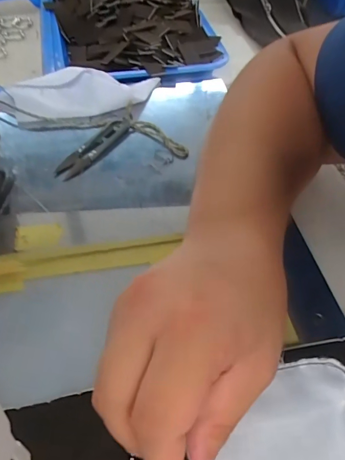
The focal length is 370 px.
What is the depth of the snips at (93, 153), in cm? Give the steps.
Endpoints: (57, 176), (129, 120)
Real size ≈ 9.4 cm
Size in pixels = √((129 − 57)² + (176 − 120)²) = 91 px
Depth = focal length × real size ÷ size in pixels = 370 × 9.4 ÷ 91 = 38.2 cm
